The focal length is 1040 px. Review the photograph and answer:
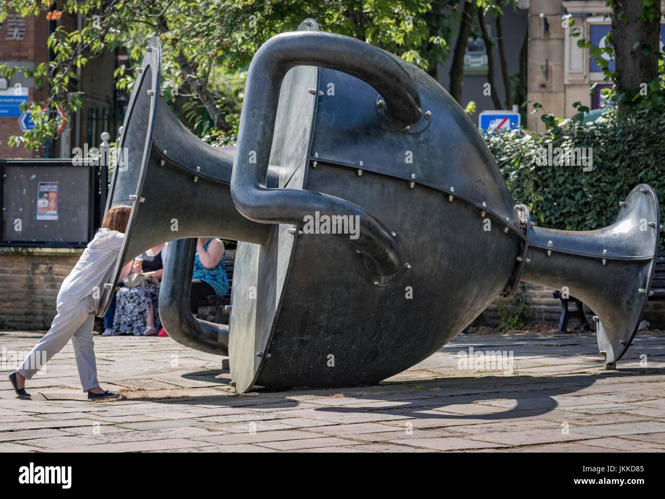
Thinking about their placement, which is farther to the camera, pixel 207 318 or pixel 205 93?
pixel 205 93

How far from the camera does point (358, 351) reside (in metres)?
6.77

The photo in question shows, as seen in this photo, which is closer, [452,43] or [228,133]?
[228,133]

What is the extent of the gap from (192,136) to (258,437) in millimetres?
2733

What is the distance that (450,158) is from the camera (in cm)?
680

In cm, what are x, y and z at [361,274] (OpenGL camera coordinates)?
(18, -16, -648)

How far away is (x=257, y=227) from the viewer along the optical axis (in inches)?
276

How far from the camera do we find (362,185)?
6438 millimetres

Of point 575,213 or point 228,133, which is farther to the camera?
point 228,133

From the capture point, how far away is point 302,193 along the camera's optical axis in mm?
5808

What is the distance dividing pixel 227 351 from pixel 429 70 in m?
15.1

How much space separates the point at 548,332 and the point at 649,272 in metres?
4.15

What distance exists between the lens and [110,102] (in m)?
29.0

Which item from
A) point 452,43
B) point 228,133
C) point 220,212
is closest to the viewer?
point 220,212

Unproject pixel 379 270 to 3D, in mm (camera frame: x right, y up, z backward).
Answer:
(289, -131, -6371)

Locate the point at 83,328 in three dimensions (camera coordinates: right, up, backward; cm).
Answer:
(-170, -54, -709)

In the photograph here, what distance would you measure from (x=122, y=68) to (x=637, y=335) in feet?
24.9

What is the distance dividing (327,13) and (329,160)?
761 centimetres

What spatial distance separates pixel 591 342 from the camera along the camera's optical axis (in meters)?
10.6

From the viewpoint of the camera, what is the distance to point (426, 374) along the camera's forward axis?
818 centimetres

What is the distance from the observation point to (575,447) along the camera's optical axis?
15.4 feet

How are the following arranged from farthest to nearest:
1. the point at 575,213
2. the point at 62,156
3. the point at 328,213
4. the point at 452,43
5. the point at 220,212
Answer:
the point at 452,43
the point at 62,156
the point at 575,213
the point at 220,212
the point at 328,213

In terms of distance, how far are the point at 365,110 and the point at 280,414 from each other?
2.04m
